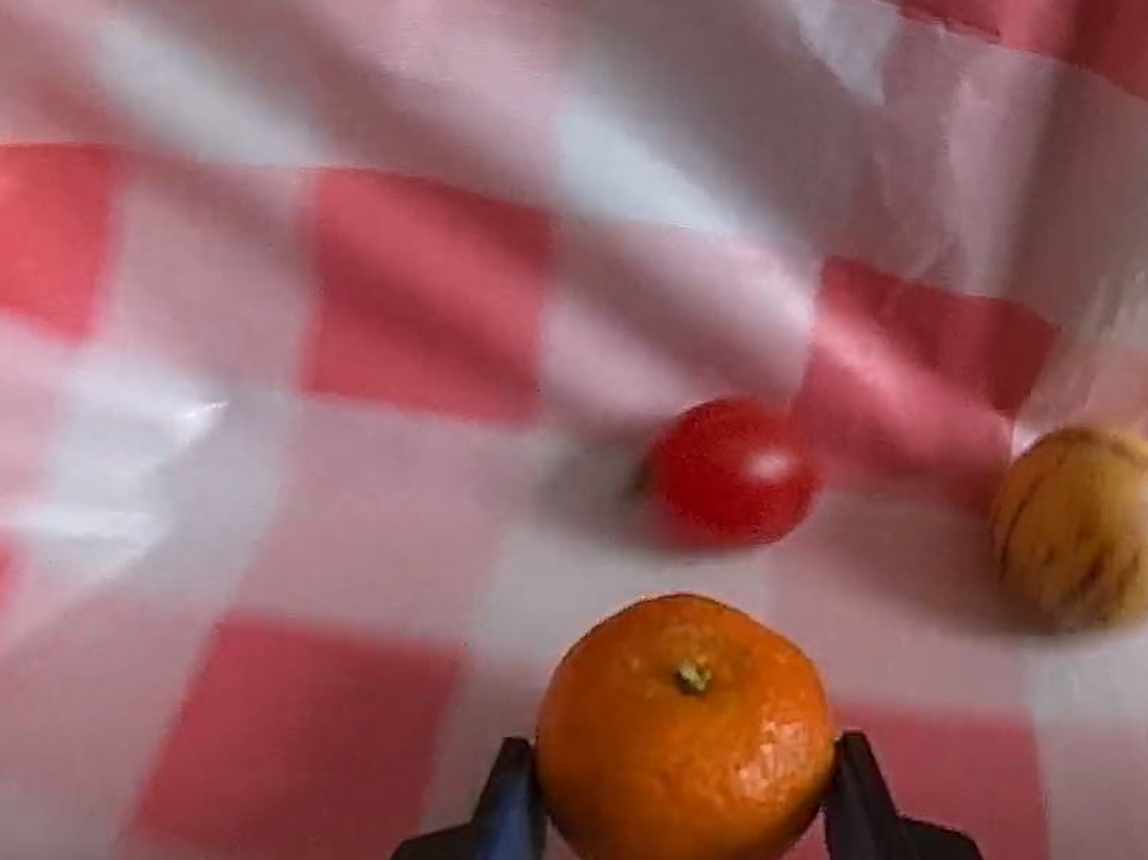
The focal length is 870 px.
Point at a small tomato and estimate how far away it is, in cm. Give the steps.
Location: (732, 492)
Edges: (667, 529), (792, 428)
Span in the image = √((792 - 667)² + (529 - 428)²) = 161 px
Real span ≈ 3.2 cm
Distance = focal length × real span / span in the image = 870 × 3.2 / 161 = 17.3 cm
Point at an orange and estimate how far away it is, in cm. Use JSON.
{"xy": [687, 743], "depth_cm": 10.2}
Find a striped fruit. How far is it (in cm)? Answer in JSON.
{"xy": [1092, 527], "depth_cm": 15.3}
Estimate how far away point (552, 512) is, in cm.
18.1
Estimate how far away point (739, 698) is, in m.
0.106
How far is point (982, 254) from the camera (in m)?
0.167
